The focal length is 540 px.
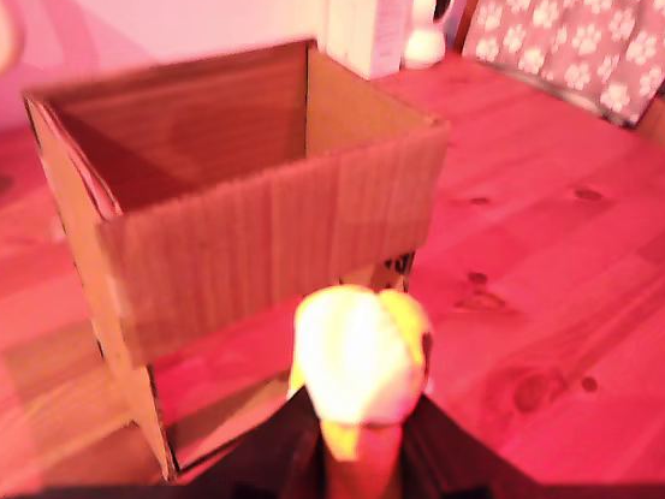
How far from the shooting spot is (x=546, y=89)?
708mm

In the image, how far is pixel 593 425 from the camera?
0.331m

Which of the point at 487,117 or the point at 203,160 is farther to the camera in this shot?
the point at 487,117

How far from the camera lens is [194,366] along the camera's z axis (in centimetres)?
30.2

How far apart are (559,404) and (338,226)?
0.204 metres

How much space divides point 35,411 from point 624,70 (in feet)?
2.234

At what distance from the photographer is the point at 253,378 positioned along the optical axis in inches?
12.25

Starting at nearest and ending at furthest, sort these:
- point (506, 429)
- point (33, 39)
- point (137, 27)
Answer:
point (506, 429)
point (33, 39)
point (137, 27)

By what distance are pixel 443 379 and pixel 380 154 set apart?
182mm

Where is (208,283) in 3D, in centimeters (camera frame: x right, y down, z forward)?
(-4.9, 1.3, 21.3)

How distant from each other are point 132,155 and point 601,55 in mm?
598

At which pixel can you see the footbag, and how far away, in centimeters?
(360, 355), 8.7 centimeters

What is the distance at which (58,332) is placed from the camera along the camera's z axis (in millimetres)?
357

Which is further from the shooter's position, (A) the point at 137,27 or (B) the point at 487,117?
(B) the point at 487,117

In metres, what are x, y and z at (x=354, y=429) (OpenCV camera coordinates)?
(0.003, 0.029, 0.086)

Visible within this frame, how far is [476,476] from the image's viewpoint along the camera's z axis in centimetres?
7.7

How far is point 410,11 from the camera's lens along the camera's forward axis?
26.21 inches

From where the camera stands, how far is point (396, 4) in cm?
64.3
